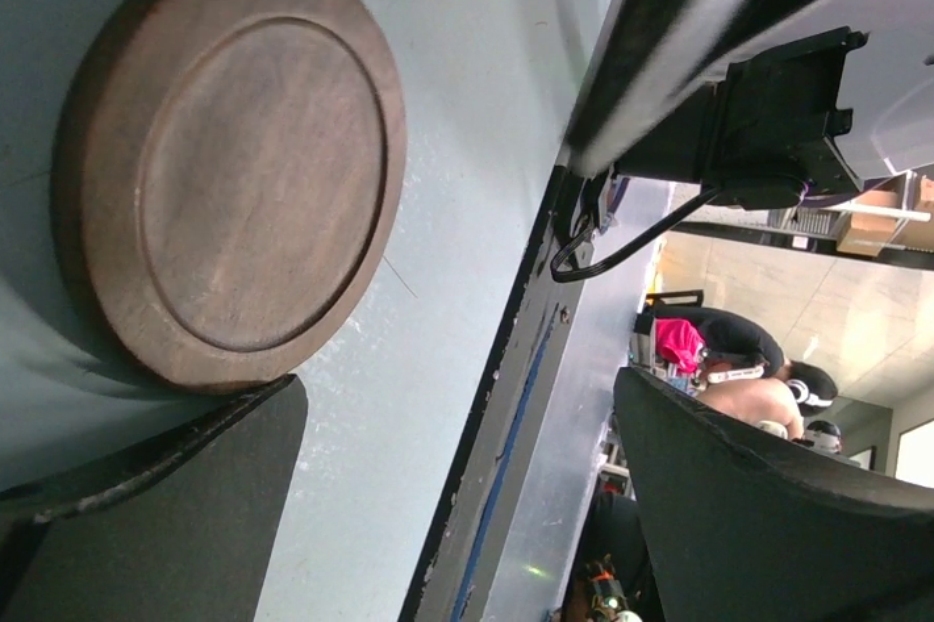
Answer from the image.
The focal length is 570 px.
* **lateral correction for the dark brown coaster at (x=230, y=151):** Left: 0.042 metres
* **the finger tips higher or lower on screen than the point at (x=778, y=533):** Higher
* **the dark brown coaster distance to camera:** 0.108 metres
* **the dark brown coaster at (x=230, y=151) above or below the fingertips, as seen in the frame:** Above
